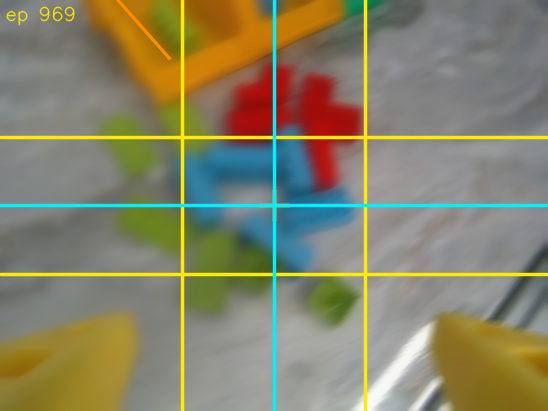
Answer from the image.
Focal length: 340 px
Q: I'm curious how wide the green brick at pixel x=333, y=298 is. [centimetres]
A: 3.1 cm
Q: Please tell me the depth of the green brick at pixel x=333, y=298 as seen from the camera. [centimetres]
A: 27.0 cm
